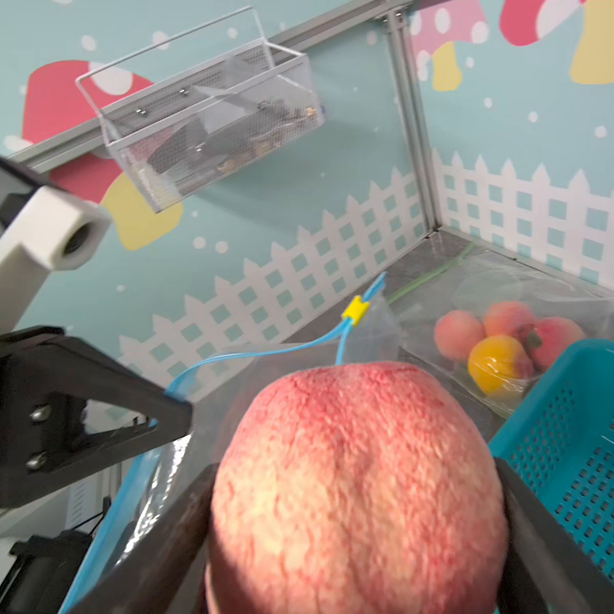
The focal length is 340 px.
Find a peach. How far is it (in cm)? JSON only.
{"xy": [356, 489], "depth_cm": 6.8}
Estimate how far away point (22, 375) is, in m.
0.15
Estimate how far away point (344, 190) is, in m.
0.70
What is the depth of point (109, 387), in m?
0.17
